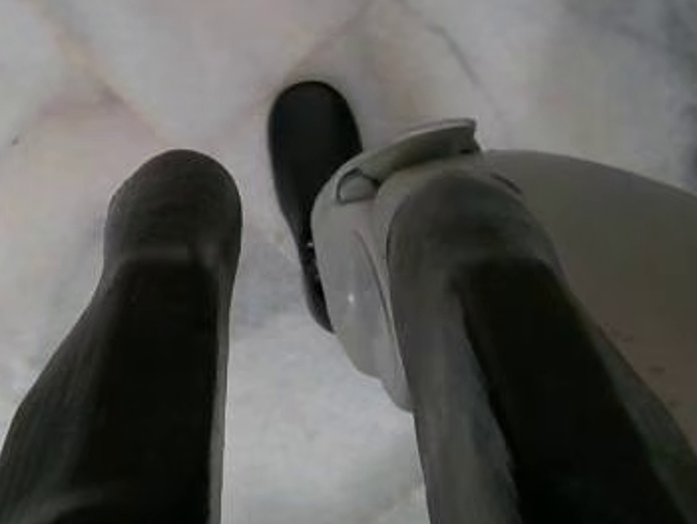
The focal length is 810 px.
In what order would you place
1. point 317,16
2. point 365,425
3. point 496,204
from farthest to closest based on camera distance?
point 365,425
point 317,16
point 496,204

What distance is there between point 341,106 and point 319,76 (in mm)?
29

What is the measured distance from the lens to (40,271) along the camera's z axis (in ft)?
2.076

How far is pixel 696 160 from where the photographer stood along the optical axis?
2.132ft

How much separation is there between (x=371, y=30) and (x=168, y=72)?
0.157 m

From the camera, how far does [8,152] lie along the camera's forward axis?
607 mm

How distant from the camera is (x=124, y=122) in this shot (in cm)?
60.7

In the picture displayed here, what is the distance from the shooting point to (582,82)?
627 millimetres

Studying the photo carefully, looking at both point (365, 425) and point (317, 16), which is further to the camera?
point (365, 425)

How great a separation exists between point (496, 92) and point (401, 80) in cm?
7.3

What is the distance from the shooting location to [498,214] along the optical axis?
87mm

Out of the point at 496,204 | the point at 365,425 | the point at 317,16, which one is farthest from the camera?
the point at 365,425

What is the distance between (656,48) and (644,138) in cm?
6.8

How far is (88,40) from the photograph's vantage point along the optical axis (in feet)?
1.935

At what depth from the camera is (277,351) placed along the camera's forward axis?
66.3cm

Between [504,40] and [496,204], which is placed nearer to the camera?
[496,204]

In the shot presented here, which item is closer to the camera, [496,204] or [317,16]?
[496,204]

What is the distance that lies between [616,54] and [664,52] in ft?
0.117

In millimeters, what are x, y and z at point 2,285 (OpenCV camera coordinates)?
(-278, 20, 634)

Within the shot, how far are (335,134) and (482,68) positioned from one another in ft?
0.403

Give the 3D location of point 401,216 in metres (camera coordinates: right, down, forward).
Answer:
(0.006, -0.005, 0.097)

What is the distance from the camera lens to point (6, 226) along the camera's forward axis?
2.040 feet

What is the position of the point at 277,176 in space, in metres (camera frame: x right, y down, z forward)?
(-0.055, -0.066, 0.618)
